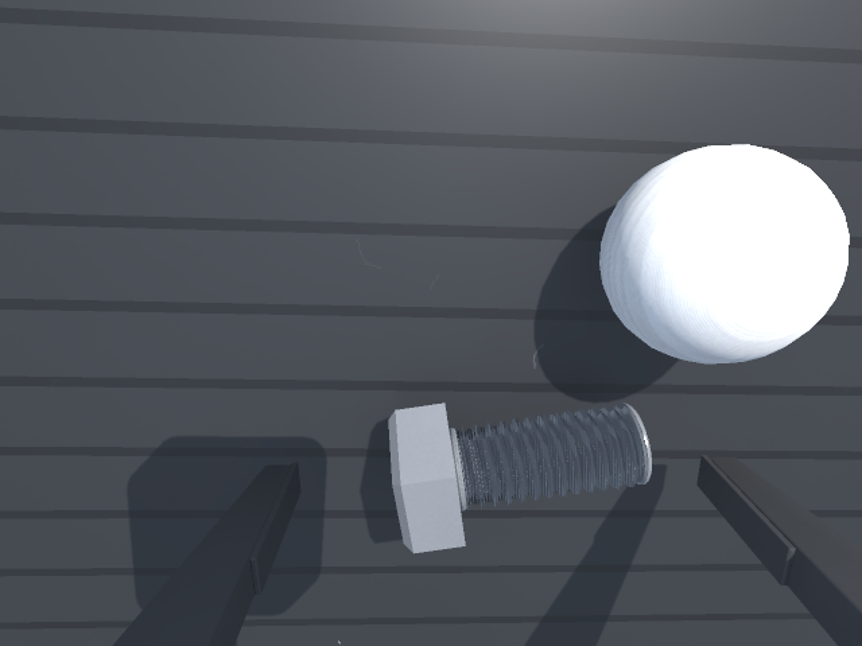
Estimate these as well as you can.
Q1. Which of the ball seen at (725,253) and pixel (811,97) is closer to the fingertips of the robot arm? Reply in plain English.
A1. The ball seen at (725,253) — that one's closer.

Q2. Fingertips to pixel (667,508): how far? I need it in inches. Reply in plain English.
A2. approx 2.4 inches

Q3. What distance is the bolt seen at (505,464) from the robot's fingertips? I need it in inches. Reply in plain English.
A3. I'd put it at 0.4 inches.

